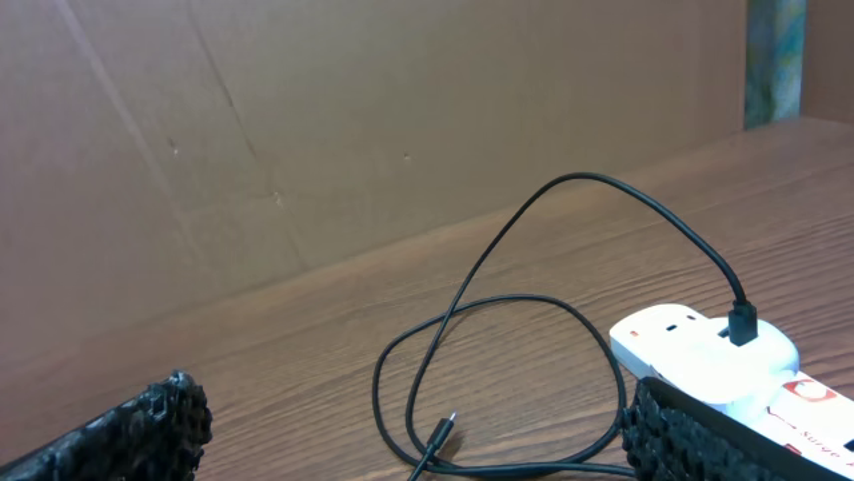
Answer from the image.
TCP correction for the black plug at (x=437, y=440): Right: 0.9 cm, then down: 17.7 cm
